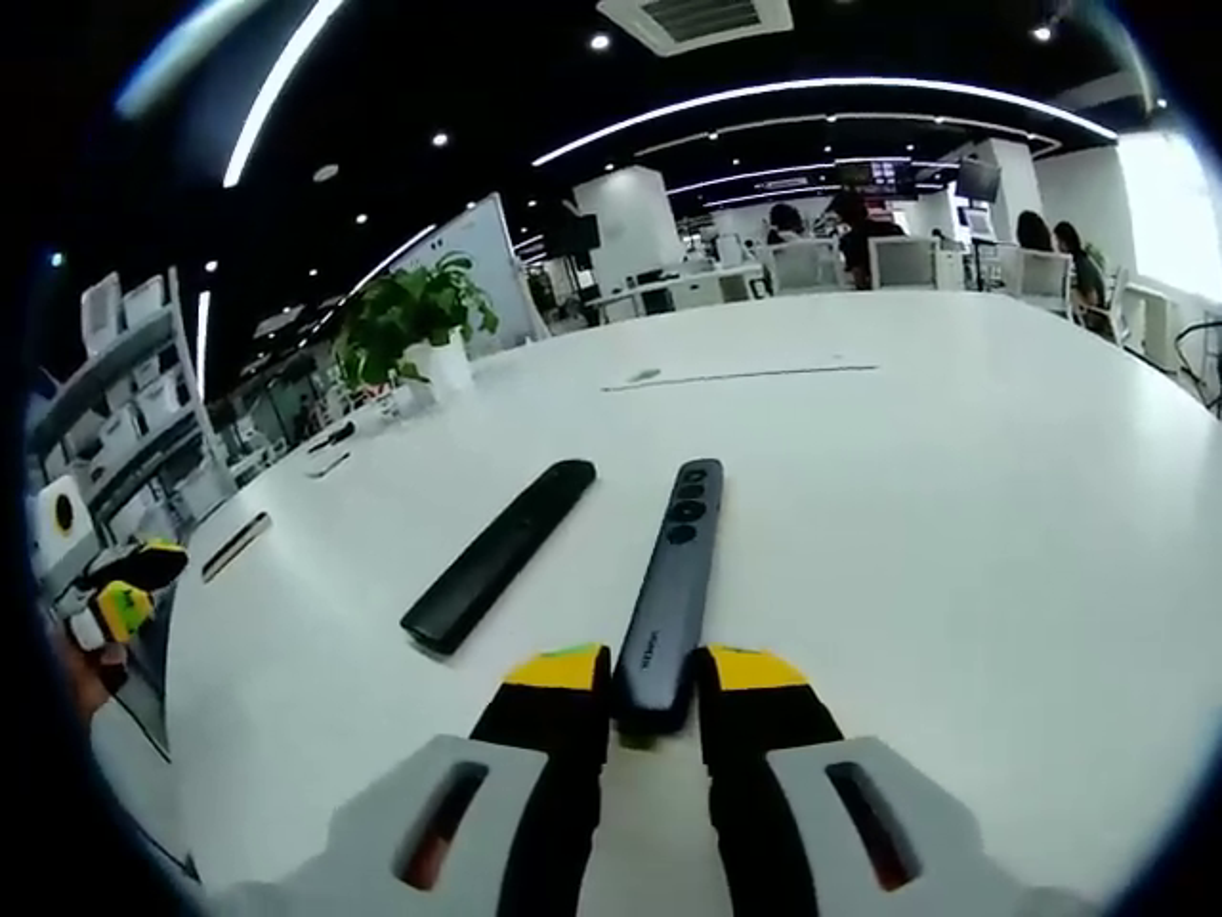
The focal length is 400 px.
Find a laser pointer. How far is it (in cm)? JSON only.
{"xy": [667, 591], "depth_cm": 13.9}
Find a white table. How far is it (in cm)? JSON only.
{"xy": [955, 535], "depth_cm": 13.2}
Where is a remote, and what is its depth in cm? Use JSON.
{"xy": [499, 551], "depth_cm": 18.7}
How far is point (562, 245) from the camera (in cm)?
348.4
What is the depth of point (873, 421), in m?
0.24
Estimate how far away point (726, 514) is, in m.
0.19
